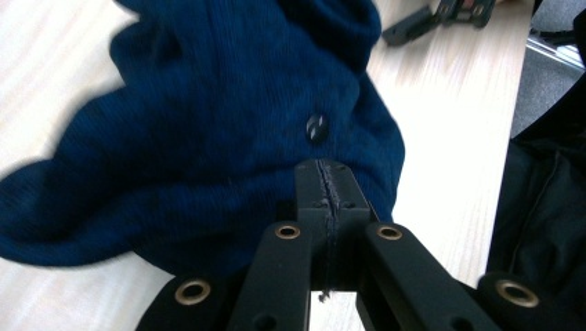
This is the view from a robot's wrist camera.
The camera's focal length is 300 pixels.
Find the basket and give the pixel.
I don't see any basket in this image.

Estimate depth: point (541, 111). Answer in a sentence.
It's 1.090 meters away.

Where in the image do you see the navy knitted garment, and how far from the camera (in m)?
(208, 130), 0.128 meters

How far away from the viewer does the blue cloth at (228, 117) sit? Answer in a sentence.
The blue cloth at (228, 117) sits about 0.128 meters away.

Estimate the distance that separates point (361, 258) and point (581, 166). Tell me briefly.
Close to 0.400 meters.

